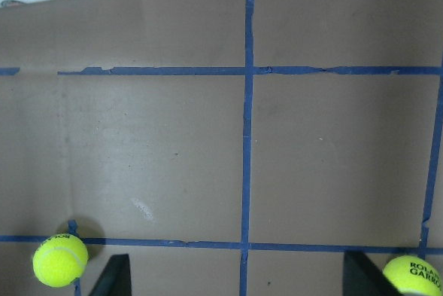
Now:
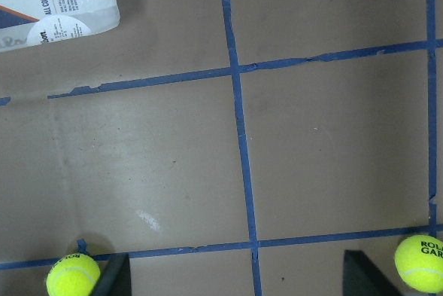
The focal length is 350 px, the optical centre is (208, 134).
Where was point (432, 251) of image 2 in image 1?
[421, 273]
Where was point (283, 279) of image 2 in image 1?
[269, 283]
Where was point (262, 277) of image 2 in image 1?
[249, 279]
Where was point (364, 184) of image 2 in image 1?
[361, 200]
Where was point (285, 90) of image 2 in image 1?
[296, 96]
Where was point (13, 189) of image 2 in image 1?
[10, 161]
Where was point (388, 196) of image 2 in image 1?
[383, 215]
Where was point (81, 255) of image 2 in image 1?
[71, 236]
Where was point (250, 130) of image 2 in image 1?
[256, 132]
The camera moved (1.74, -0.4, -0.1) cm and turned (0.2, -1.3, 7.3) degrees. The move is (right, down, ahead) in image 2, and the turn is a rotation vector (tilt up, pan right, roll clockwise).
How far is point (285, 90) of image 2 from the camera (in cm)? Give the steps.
In image 1: (296, 96)
Lens distortion: small
Corrected for the turn = (296, 96) rotated by (-0.2, 1.3, -7.3) degrees = (299, 86)
Parallax in x = 299 − 285 = 14 px
Pixels from centre = 299 − 208 = 91 px
Depth = (focal length × move right − pixels from centre × move ahead) ÷ parallax = (350 × 1.74 − 91 × (-0.1)) ÷ 14 = (609 − (-9.1)) ÷ 14 = 618.1 ÷ 14 = 44.1 cm
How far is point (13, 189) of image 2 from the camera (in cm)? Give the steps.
In image 1: (10, 161)
Lens distortion: small
Corrected for the turn = (10, 161) rotated by (-0.2, 1.3, -7.3) degrees = (25, 186)
Parallax in x = 25 − 13 = 12 px
Pixels from centre = 25 − 208 = -183 px
Depth = (focal length × move right − pixels from centre × move ahead) ÷ parallax = (350 × 1.74 − (-183) × (-0.1)) ÷ 12 = (609 − 18.3) ÷ 12 = 590.7 ÷ 12 = 49.2 cm
